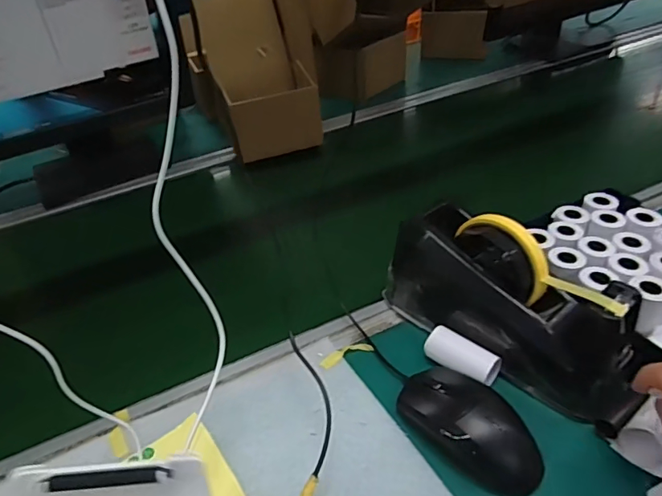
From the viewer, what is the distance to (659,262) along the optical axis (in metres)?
0.448

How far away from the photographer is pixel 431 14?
3.441ft

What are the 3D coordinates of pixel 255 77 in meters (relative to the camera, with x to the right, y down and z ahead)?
(-0.127, -0.285, 0.808)

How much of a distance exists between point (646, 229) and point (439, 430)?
28.6 centimetres

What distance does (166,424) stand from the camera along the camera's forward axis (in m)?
0.407

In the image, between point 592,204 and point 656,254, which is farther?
point 592,204

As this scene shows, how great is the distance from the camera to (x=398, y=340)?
472mm

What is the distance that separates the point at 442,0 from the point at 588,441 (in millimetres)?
974

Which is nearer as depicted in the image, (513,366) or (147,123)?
(513,366)

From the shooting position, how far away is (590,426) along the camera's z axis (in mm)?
392

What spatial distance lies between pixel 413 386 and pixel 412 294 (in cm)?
9.5

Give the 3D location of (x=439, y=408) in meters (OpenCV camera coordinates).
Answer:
(0.086, 0.130, 0.398)

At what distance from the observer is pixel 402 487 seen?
1.182ft

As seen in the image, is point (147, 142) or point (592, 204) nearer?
point (592, 204)

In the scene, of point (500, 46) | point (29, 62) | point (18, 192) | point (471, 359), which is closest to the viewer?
point (471, 359)

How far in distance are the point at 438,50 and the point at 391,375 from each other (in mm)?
865

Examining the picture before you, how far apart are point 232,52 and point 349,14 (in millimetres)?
228

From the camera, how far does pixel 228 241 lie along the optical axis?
65.4 cm

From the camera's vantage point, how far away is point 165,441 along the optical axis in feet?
1.289

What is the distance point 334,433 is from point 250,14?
68.2 cm

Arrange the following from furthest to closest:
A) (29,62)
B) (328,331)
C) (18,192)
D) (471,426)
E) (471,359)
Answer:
(18,192) → (29,62) → (328,331) → (471,359) → (471,426)

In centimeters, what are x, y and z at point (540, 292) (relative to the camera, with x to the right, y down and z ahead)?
(16.9, 3.6, 40.8)

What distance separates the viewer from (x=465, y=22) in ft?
3.386
